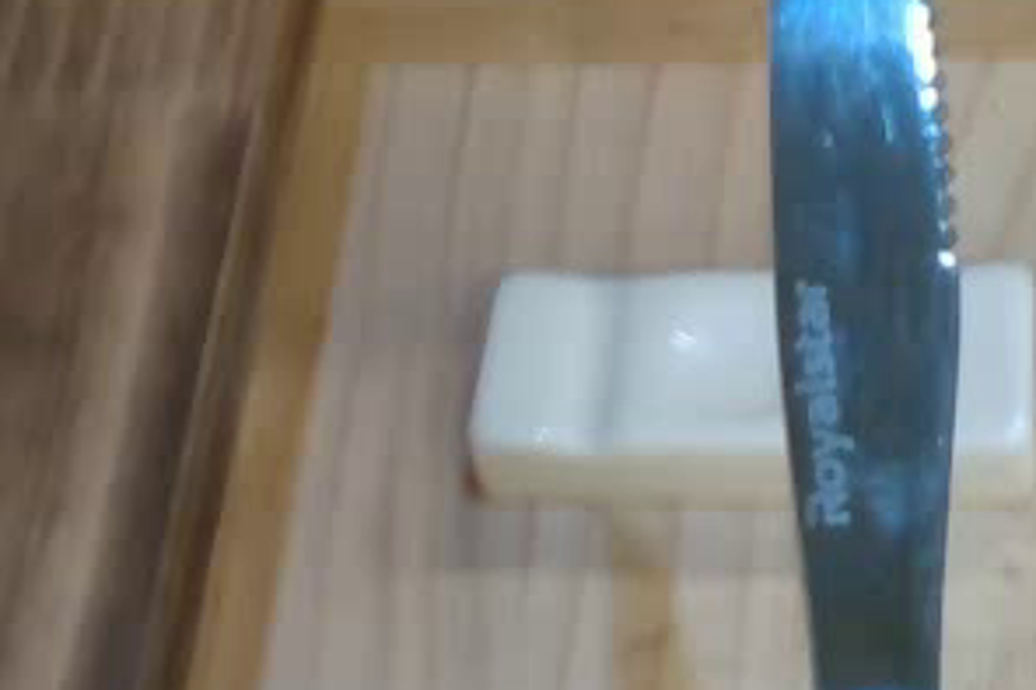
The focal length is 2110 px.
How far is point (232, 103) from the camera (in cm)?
33.2
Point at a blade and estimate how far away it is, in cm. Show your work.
Position in the image: (852, 197)
Edges: (777, 351), (956, 343)
Size in pixels = √((956 - 777)² + (351 - 343)²) = 179 px
Real size ≈ 1.5 cm
Distance from the camera = focal length × real size / size in pixels = 2110 × 1.5 / 179 = 17.7 cm
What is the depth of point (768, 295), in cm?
40.2
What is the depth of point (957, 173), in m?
0.42
